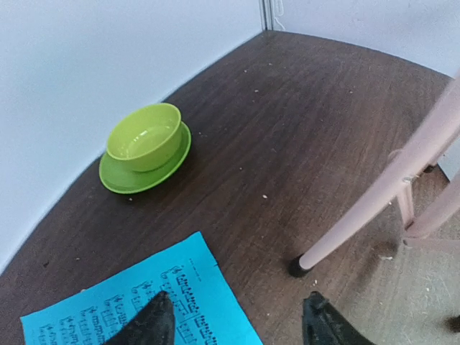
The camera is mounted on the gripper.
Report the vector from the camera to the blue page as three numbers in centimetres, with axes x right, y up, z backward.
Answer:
(-5.4, -9.4, -23.7)
